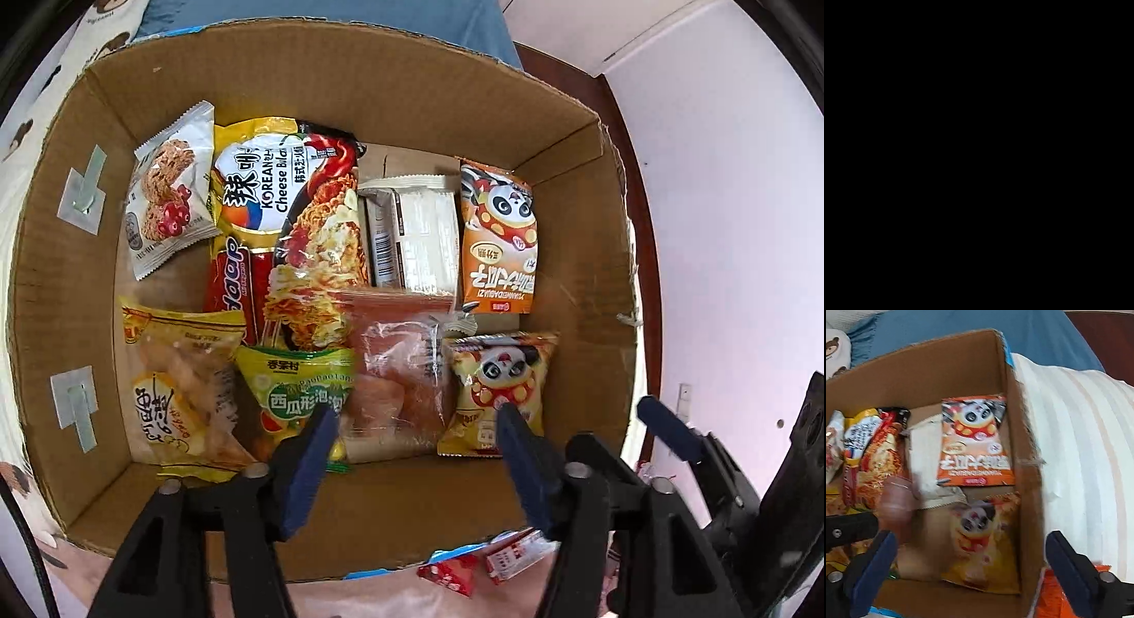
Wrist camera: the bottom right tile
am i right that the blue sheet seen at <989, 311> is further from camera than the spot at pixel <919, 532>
yes
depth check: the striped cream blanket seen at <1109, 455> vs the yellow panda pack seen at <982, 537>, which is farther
The more distant is the striped cream blanket.
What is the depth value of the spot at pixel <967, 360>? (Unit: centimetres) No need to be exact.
The spot at pixel <967, 360> sits about 22 cm away.
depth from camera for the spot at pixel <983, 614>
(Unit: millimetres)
Depth: 127 mm.
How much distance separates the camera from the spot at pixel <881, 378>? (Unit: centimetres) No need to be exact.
The depth is 23 cm.
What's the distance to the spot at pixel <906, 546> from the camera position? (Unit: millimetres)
About 216 mm.
